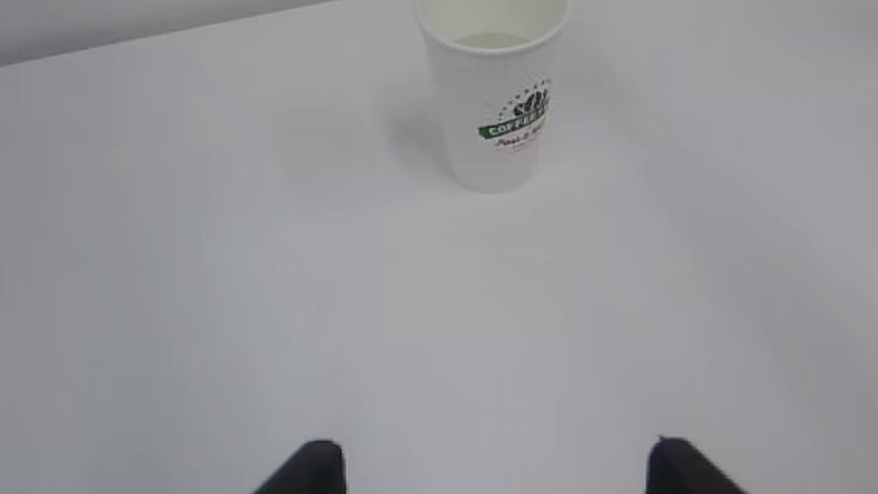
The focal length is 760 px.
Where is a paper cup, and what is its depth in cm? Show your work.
Location: (493, 70)
Endpoints: (434, 88), (551, 64)
Size in the image = sqrt((551 - 434)^2 + (88 - 64)^2) = 119 px
Physical size ≈ 6.8 cm
Distance from the camera = focal length * physical size / size in the image = 760 * 6.8 / 119 = 43.4 cm
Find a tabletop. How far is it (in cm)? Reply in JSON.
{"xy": [172, 257], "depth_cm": 45.5}
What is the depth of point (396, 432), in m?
0.382
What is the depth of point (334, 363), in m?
0.408
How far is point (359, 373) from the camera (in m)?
0.404
